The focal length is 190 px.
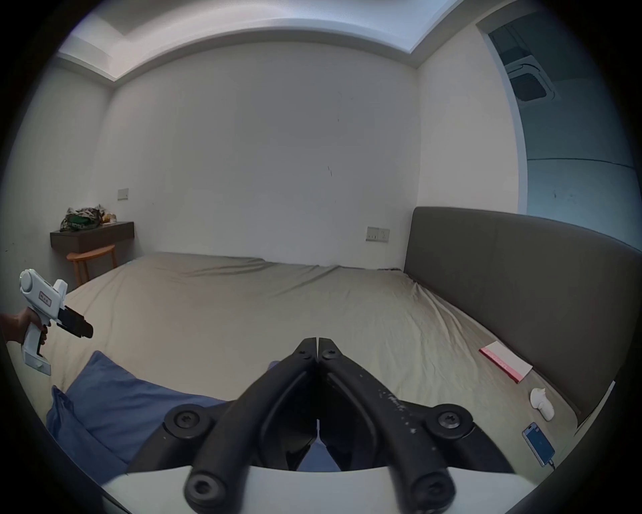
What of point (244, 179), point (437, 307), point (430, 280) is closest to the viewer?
point (437, 307)

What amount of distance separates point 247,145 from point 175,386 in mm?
1312

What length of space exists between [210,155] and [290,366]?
1.44m

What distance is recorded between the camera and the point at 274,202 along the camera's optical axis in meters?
1.18

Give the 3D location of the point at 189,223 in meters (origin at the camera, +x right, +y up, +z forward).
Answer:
(-0.952, 0.246, 1.139)

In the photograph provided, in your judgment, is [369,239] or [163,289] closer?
[163,289]

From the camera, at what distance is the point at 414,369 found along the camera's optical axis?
1.382ft

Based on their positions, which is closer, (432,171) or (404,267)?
(432,171)

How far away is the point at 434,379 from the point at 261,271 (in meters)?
0.97

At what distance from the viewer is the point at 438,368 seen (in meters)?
0.41

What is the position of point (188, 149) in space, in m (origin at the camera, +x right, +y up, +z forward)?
(-0.956, 0.777, 1.003)

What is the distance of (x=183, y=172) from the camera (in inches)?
40.95

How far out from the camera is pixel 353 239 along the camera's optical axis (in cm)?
130.5

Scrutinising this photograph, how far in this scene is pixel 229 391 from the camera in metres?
0.31

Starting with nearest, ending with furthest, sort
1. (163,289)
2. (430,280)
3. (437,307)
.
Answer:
(163,289)
(437,307)
(430,280)

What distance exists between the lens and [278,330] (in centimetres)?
56.2

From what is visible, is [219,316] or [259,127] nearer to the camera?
[219,316]

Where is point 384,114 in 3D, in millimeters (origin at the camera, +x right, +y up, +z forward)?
(468, 1059, 1094)

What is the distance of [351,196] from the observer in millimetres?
1229

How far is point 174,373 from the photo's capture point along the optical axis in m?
0.30

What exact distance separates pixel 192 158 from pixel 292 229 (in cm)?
92.0

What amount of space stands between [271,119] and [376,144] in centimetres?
74.4

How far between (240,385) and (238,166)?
122.7 cm
